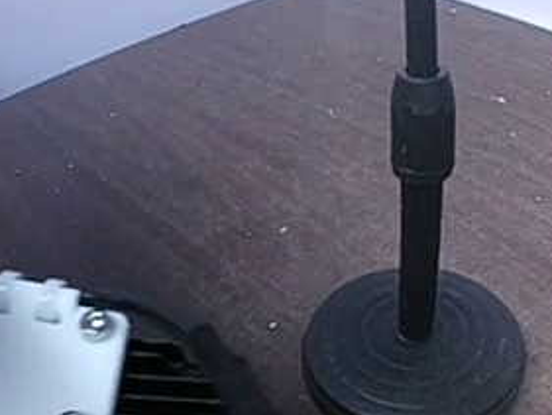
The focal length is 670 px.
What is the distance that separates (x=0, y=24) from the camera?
64.6 cm

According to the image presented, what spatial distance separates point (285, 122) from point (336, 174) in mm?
83

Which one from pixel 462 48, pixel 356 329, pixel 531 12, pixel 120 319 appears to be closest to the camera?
pixel 120 319

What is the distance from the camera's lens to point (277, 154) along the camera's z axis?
1.587 feet

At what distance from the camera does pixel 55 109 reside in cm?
58.6

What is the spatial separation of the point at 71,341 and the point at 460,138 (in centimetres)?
40.5

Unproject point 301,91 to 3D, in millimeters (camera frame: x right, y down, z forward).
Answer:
(22, -98, 561)

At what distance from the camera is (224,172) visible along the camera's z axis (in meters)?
0.470

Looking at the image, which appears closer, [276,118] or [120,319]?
[120,319]

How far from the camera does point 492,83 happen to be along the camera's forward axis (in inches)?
21.67

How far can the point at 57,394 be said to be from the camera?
0.394 ft

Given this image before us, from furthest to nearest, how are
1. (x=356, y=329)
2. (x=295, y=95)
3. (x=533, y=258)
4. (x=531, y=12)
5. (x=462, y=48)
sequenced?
(x=531, y=12) > (x=462, y=48) > (x=295, y=95) > (x=533, y=258) > (x=356, y=329)

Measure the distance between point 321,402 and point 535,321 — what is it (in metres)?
0.126

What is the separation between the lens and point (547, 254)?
1.223 ft

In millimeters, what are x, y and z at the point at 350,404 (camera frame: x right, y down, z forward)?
(33, 85, 281)

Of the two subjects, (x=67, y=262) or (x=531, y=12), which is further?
(x=531, y=12)

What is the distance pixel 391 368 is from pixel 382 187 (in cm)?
17.0

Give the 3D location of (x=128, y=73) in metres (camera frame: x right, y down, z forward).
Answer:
(-0.142, -0.132, 0.633)

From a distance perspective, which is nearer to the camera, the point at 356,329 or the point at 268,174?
the point at 356,329

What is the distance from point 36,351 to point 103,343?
1.4 centimetres

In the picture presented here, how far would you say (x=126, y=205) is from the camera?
0.450 m

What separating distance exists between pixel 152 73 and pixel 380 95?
0.728ft

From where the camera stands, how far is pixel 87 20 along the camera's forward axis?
27.96 inches
